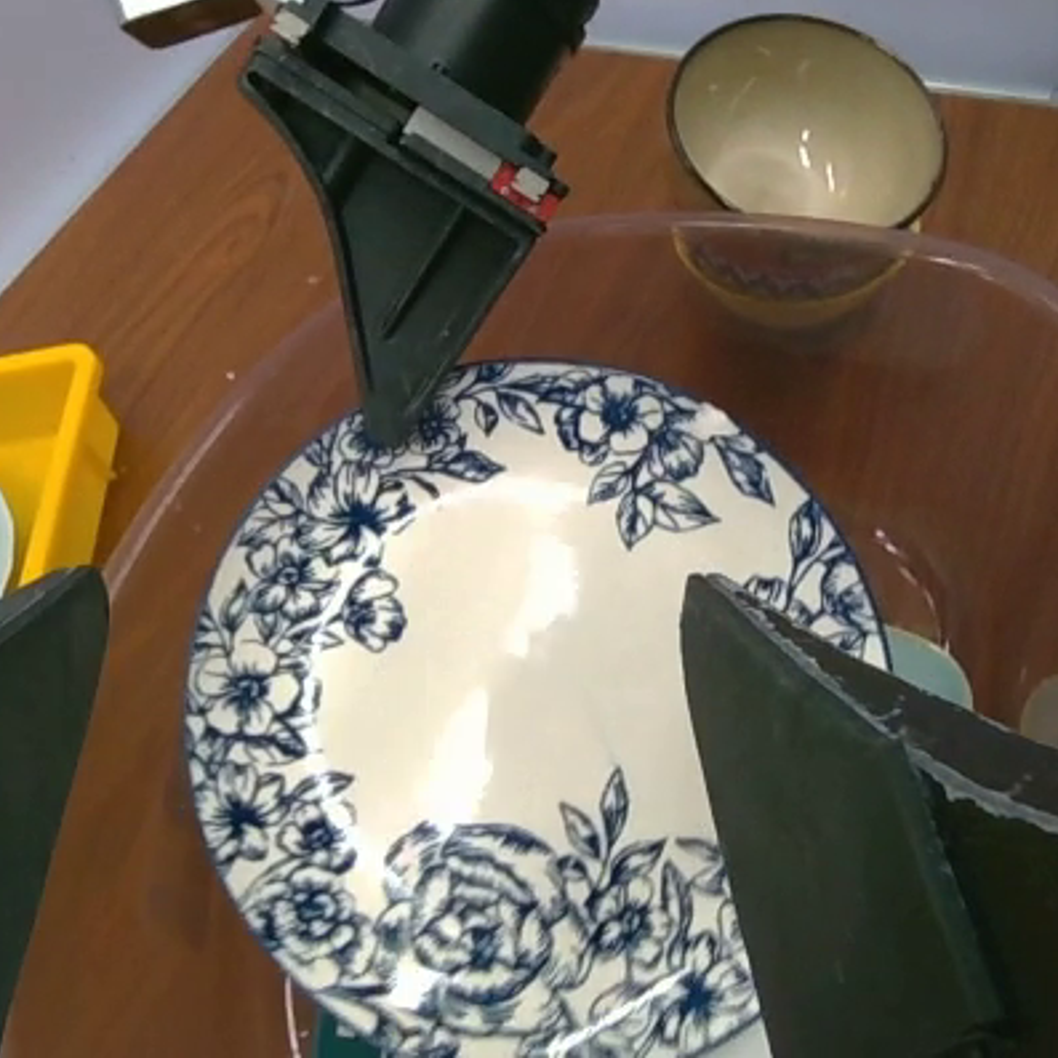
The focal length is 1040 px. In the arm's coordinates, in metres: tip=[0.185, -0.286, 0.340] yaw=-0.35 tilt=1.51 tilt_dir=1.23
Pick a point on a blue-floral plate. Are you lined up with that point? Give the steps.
Blue-floral plate: at (449, 798)
Spot straight below the gripper: (564, 897)
Offset right in the picture ≈ -0.030 m
Offset up in the picture ≈ 0.027 m
Picture right, in the arm's axes = (cos(yaw), sin(yaw)) = (cos(-0.35), sin(-0.35)) = (0.939, -0.343)
Picture up, in the arm's axes = (-sin(yaw), cos(yaw)) = (0.343, 0.939)
Move = offset right * picture right + offset up * picture up = -0.030 * (0.939, -0.343) + 0.027 * (0.343, 0.939) = (-0.019, 0.036) m
Goal = tip + move = (0.185, -0.286) + (-0.019, 0.036) = (0.166, -0.250) m
Length of the move = sqrt((-0.019)^2 + 0.036^2) = 0.041 m
Lined up (within 0.02 m)? 0.041 >= 0.02, so no
